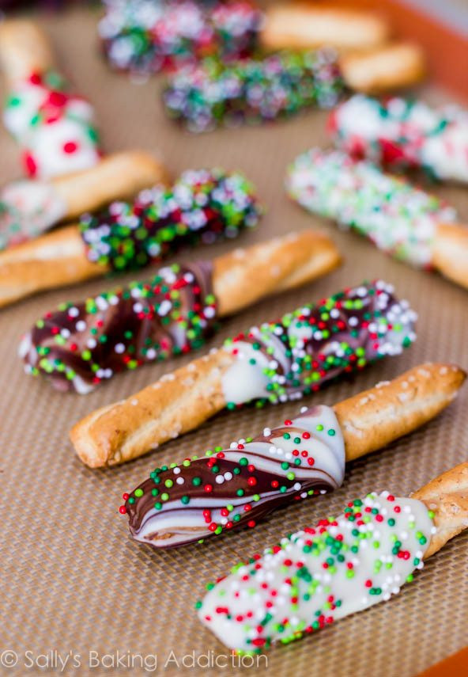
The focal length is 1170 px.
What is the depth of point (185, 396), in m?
0.29
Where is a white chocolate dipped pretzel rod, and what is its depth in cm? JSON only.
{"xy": [253, 370], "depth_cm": 29.2}
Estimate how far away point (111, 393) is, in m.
0.31
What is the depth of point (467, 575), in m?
0.26
